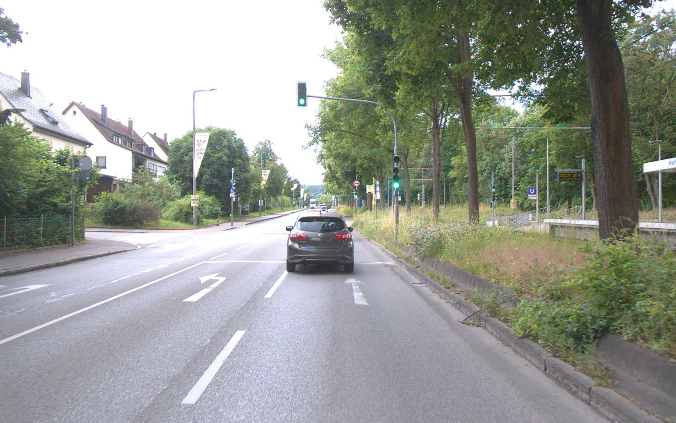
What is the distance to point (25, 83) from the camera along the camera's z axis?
50.7 meters

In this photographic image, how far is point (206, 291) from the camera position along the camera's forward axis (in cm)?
1145

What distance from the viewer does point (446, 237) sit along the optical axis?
15712 millimetres

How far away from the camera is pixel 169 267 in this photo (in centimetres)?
1705

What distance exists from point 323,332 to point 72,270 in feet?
38.8

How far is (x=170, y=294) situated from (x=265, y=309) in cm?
249

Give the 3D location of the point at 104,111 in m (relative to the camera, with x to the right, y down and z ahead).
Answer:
(-27.36, -11.14, 69.05)

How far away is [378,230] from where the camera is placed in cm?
3224

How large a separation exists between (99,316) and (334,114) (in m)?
25.3

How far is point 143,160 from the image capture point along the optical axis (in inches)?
2741

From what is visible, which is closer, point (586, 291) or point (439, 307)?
point (586, 291)

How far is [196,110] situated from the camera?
1946 inches

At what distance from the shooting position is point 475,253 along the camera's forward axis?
477 inches

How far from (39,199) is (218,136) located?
4274 cm

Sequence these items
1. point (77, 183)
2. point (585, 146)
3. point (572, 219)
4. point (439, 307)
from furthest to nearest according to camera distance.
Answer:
point (585, 146) → point (77, 183) → point (572, 219) → point (439, 307)

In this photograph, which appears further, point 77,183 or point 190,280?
point 77,183

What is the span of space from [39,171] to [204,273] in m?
12.3

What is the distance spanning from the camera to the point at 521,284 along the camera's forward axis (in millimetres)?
8170

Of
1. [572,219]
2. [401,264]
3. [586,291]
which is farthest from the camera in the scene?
[401,264]

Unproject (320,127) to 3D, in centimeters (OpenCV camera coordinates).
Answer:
(-103, -481, 3505)

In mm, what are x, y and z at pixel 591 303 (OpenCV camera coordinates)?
(2636, 912, 6068)

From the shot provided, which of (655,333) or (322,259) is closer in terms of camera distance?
(655,333)

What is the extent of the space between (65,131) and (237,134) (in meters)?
20.0
